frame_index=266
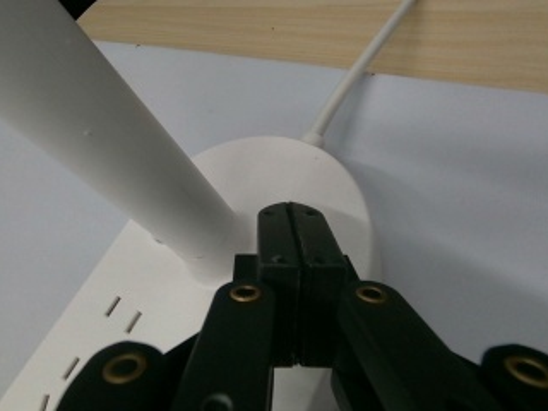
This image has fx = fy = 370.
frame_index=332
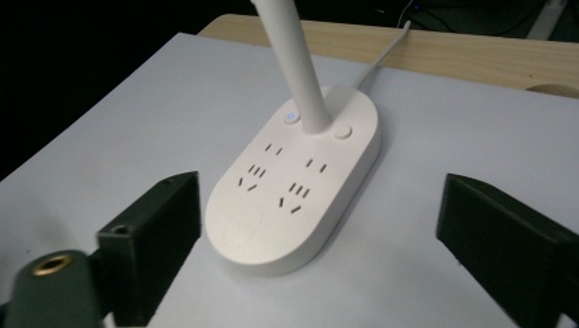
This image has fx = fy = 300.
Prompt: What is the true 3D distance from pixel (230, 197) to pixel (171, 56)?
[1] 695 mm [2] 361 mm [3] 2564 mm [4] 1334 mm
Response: 2

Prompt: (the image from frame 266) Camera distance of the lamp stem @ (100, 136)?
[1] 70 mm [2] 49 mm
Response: 1

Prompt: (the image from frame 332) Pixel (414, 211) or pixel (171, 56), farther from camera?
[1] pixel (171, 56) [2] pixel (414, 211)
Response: 1

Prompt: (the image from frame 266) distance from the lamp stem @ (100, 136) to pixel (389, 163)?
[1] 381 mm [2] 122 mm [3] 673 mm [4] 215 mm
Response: 2

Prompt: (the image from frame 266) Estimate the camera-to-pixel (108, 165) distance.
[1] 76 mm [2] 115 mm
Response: 1

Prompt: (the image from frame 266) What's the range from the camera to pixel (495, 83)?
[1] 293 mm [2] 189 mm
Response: 2

